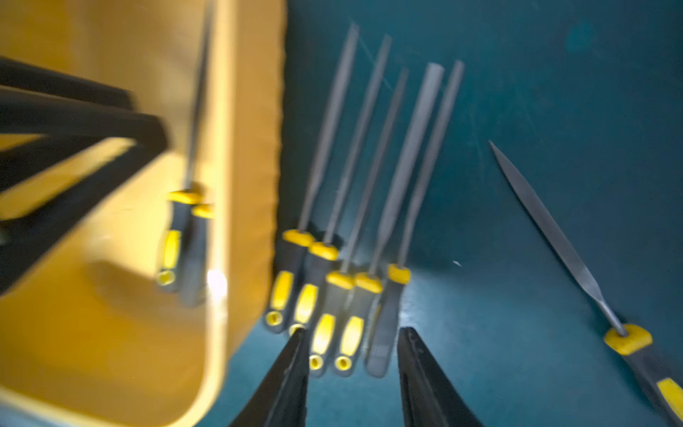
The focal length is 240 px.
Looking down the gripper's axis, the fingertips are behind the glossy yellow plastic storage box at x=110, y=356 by 0.8 in.
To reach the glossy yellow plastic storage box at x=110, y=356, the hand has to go left.
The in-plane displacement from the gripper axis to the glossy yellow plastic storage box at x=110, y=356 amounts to 5.1 in left and 1.5 in down.
